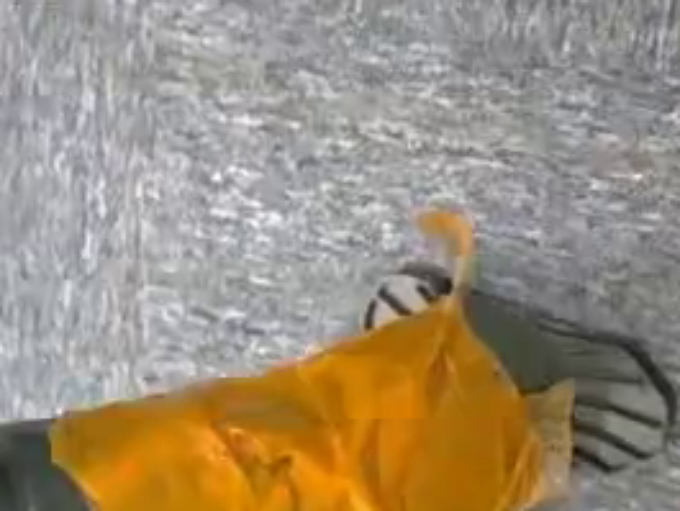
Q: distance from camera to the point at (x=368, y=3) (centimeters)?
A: The camera is 78.5 cm from the point at (x=368, y=3).
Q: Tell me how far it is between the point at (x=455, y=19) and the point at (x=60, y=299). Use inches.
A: My estimate is 18.9 in.
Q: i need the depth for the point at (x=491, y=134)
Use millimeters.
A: Looks like 751 mm.
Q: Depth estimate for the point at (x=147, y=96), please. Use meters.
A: 0.929 m, roughly.
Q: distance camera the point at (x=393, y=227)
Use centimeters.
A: Maybe 81.8 cm.
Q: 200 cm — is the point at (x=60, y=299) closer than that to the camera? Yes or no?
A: yes
